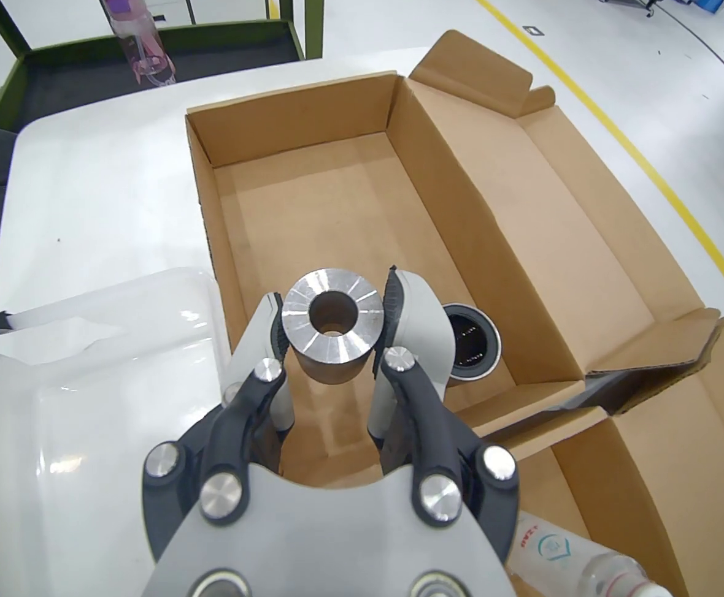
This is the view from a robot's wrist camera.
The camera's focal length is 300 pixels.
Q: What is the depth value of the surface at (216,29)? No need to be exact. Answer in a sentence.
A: Looking through the camera, the surface at (216,29) is about 63 centimeters away.
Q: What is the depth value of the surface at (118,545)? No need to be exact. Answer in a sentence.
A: Looking through the camera, the surface at (118,545) is about 19 centimeters away.
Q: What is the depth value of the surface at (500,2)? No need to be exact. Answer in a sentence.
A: Looking through the camera, the surface at (500,2) is about 183 centimeters away.
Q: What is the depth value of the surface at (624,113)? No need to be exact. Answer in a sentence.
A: Looking through the camera, the surface at (624,113) is about 151 centimeters away.
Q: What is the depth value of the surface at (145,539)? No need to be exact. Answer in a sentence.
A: Looking through the camera, the surface at (145,539) is about 19 centimeters away.
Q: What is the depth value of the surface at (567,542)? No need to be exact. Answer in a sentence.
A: Looking through the camera, the surface at (567,542) is about 16 centimeters away.
